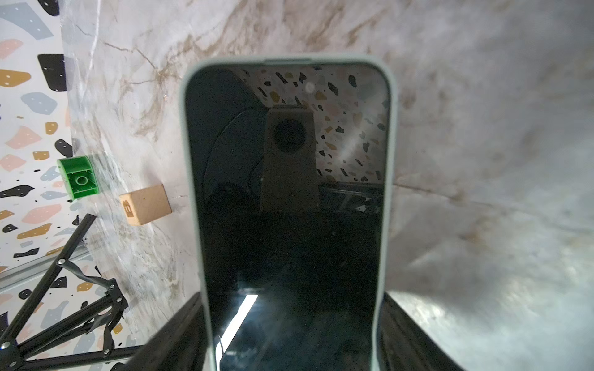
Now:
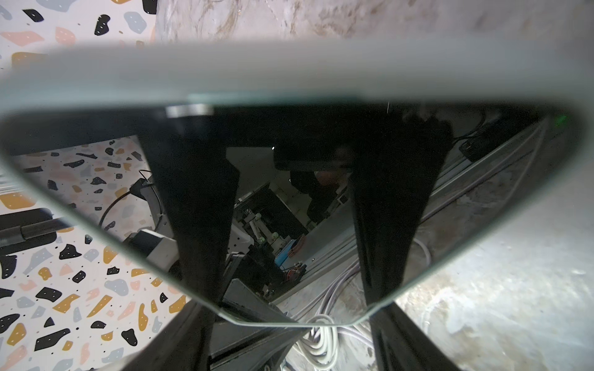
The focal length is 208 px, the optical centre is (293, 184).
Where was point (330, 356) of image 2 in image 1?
out of view
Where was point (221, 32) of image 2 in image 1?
[148, 118]
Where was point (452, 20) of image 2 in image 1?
[477, 133]
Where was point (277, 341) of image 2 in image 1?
out of view
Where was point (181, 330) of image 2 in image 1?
on the gripper
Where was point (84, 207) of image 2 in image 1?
moved
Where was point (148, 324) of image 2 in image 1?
out of view
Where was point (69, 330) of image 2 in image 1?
out of view
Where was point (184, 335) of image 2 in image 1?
on the gripper
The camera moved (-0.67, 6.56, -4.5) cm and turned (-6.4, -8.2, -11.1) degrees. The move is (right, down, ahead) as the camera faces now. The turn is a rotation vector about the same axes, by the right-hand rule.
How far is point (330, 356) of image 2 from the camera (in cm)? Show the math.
Match in image 1: out of view, so can't triangulate
Depth by eye ≈ 22.6 cm
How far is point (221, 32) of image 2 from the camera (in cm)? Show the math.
Match in image 1: (148, 118)
Lens distortion: small, but non-square pixels can throw off triangulation
Depth by eye ≈ 24.1 cm
